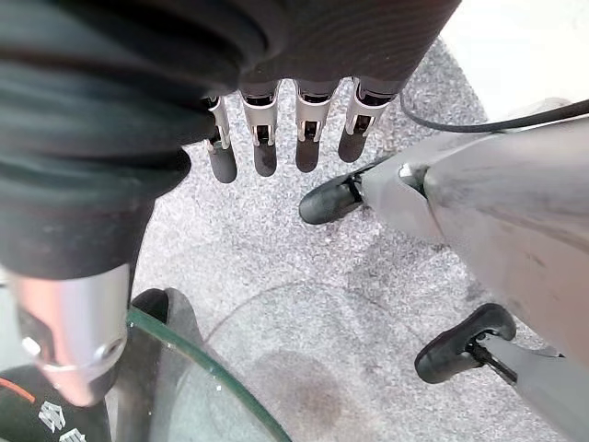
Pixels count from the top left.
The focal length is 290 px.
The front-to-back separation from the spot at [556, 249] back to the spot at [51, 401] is six inches.
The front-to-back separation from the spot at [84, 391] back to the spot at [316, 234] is twenty-one inches.
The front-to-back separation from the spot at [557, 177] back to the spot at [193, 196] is twenty-one inches.
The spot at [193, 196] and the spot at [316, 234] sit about ten inches from each other.
